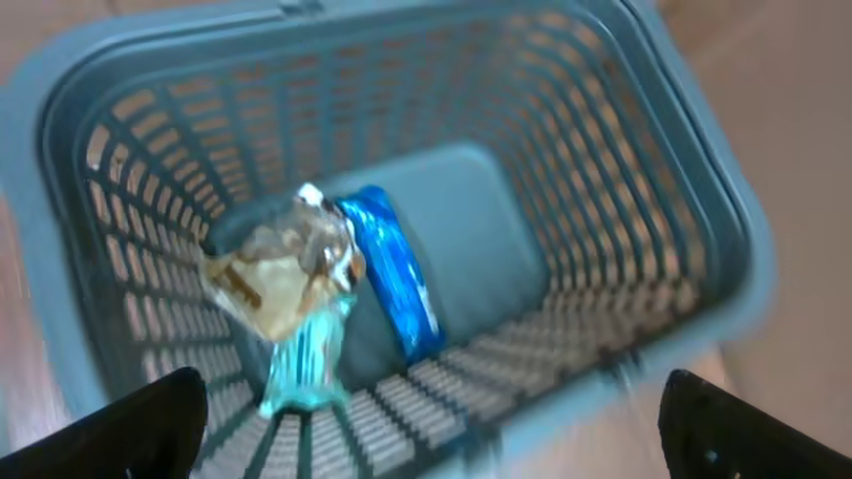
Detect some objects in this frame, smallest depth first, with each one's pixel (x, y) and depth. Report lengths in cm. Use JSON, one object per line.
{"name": "crumpled clear plastic bag", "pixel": [293, 265], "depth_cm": 39.1}
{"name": "teal plastic wrapper", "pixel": [302, 375], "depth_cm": 41.3}
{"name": "blue plastic basket", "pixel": [581, 221], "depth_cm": 45.9}
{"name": "blue snack wrapper", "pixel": [394, 273], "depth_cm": 46.4}

